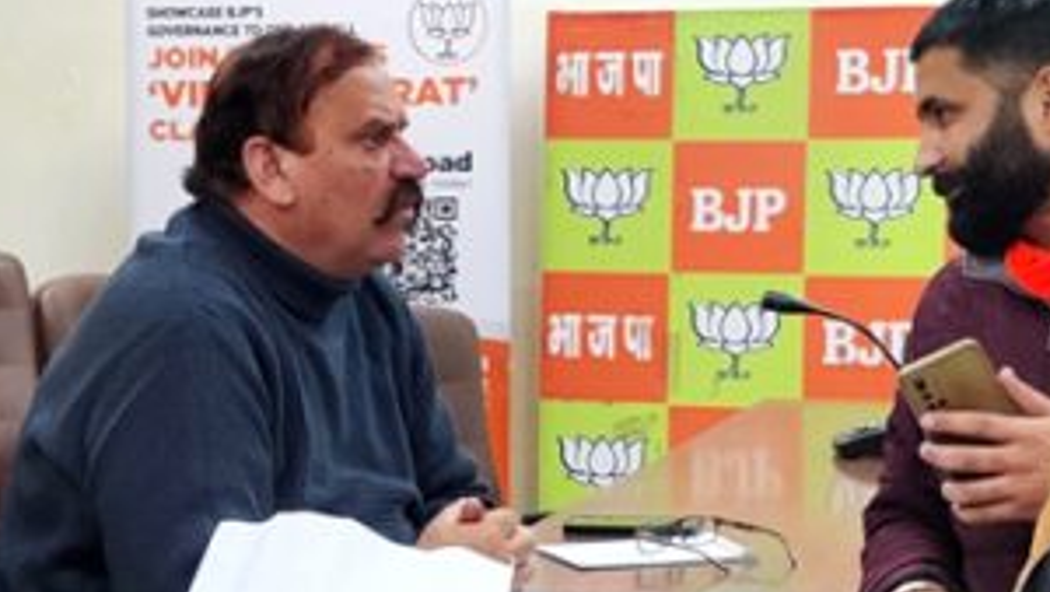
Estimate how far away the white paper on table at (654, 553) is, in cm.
262.3
